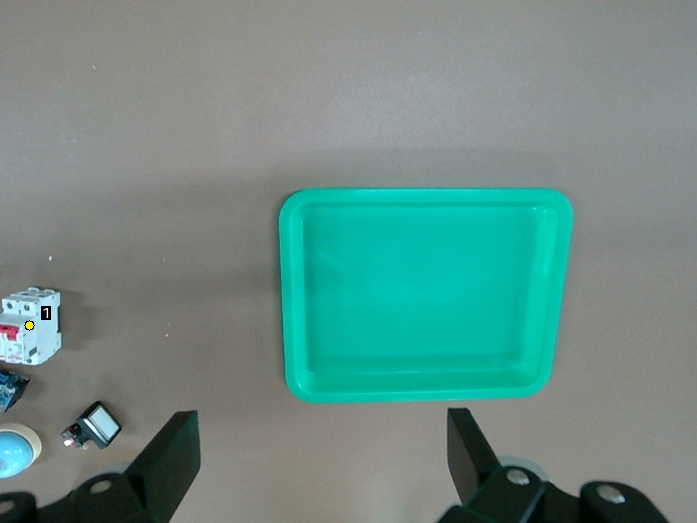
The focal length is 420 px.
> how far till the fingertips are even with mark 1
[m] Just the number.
0.289
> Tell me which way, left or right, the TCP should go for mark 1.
left
